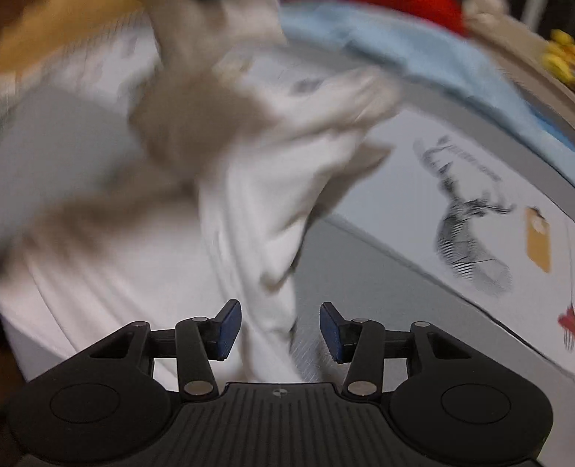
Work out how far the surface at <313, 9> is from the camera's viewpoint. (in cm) 59.5
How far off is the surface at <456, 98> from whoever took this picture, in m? 0.479
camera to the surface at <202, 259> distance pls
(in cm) 23.5
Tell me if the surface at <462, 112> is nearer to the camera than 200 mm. No.
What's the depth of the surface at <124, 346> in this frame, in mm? 74
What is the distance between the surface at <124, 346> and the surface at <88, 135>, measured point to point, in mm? 408
